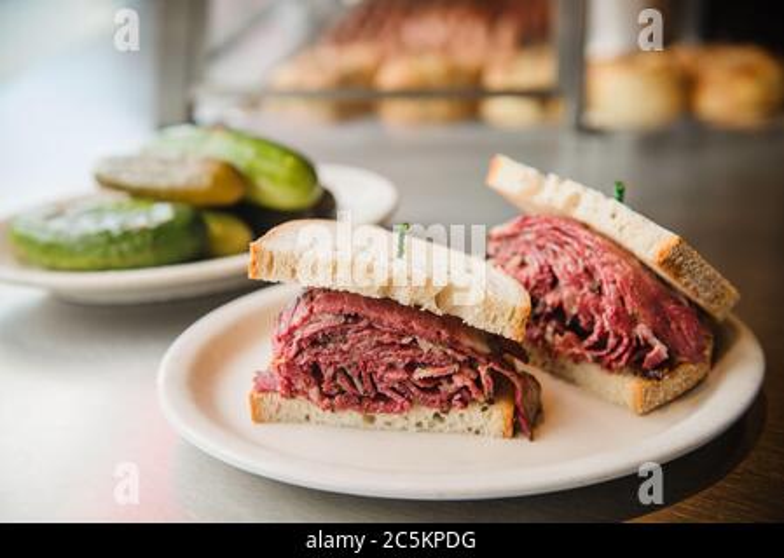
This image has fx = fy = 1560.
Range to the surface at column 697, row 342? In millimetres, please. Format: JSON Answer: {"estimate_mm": 645}
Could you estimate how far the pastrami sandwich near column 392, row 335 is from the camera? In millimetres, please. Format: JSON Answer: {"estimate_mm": 613}
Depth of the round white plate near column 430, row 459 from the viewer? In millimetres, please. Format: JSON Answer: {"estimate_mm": 595}
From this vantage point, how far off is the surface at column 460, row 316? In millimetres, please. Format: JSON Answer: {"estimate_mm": 610}
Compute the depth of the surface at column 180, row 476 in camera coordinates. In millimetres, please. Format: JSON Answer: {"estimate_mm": 596}
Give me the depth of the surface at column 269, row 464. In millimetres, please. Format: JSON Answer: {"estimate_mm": 563}
